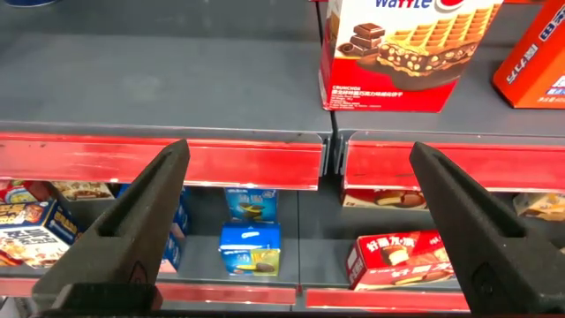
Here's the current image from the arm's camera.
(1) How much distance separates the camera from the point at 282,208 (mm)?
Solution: Around 633 mm.
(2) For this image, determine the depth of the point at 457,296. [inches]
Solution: Around 21 in.
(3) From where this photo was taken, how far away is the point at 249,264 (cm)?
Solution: Around 50 cm.
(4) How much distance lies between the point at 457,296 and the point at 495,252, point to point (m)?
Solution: Around 0.57 m.
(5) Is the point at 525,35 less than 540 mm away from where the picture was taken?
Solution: Yes.
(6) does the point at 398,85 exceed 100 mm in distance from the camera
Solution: Yes.
